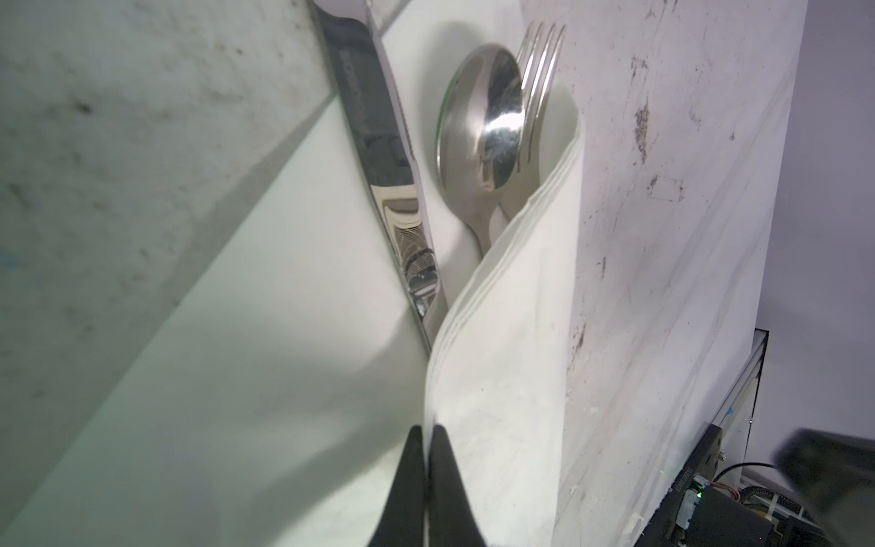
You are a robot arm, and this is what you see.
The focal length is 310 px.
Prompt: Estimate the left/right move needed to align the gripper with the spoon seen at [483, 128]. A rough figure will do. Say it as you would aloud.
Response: Right sixteen millimetres.

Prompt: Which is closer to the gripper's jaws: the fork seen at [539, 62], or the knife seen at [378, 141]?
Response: The knife.

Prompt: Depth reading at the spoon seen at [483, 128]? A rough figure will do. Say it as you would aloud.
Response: Eighty-seven millimetres.

